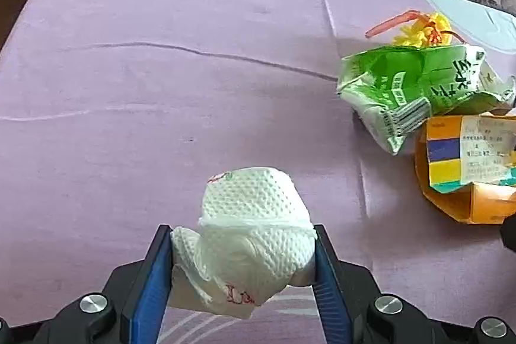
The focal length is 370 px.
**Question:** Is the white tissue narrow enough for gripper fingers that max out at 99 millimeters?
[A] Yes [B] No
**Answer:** [A] Yes

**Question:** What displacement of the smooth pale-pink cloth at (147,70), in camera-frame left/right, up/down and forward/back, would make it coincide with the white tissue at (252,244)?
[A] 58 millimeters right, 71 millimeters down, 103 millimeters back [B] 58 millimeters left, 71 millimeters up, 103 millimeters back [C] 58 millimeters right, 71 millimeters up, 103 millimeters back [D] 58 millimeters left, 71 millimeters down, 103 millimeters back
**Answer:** [A] 58 millimeters right, 71 millimeters down, 103 millimeters back

